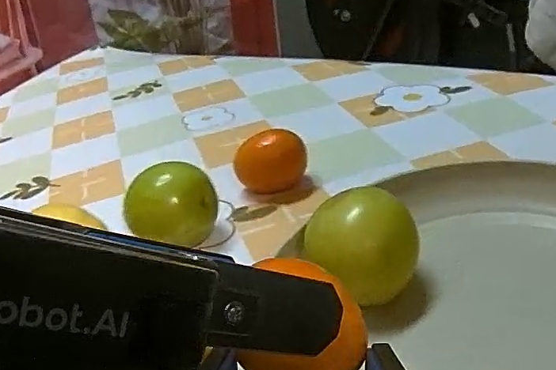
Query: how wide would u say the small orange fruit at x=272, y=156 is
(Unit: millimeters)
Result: 42 mm
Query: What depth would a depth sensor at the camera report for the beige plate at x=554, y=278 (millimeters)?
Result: 239 mm
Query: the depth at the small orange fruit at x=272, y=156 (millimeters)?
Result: 326 mm
